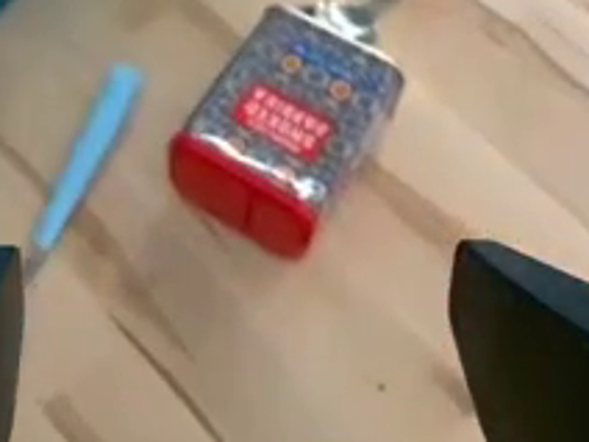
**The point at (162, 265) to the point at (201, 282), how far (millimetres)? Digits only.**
18

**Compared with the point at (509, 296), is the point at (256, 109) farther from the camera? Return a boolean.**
True

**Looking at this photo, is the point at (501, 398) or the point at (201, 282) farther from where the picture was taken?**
point at (201, 282)

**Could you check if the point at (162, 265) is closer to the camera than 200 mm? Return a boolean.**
False

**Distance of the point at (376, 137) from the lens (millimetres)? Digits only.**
389

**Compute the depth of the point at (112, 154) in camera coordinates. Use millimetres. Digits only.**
394

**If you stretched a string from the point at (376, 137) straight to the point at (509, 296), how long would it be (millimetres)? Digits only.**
288

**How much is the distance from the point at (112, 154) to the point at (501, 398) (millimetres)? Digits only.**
307

